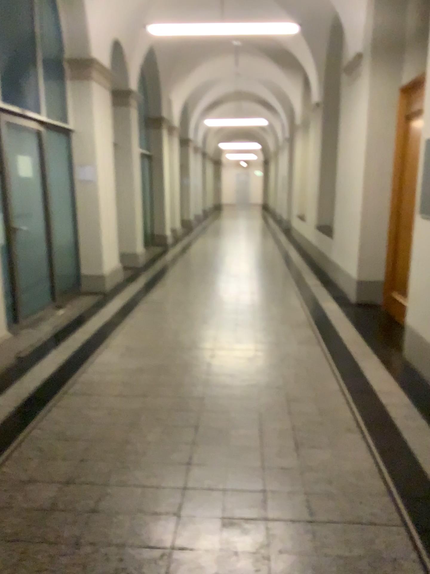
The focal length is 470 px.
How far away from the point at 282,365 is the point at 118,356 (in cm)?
139

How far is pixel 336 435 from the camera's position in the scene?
9.32 ft

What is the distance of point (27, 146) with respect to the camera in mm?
4969

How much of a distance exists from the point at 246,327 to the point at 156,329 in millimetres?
906

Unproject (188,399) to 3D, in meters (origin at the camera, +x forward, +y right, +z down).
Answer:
(3.30, -0.18, 0.83)

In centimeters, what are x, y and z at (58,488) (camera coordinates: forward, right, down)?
(234, -77, 103)

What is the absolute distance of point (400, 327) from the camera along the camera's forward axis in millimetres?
4605

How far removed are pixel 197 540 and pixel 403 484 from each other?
3.57 ft

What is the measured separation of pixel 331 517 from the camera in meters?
2.14

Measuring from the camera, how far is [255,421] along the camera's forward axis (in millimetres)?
2988

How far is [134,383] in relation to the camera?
3.56 m

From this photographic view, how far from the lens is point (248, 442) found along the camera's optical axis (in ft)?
9.04

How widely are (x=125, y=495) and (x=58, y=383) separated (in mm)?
1490

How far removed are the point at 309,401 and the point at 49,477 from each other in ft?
5.67

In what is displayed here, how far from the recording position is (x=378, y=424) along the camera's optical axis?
299cm

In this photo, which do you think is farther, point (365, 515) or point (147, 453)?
point (147, 453)

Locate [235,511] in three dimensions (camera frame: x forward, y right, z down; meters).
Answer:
(2.17, 0.10, 1.06)

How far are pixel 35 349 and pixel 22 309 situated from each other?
70cm

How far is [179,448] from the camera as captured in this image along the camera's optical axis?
269 centimetres
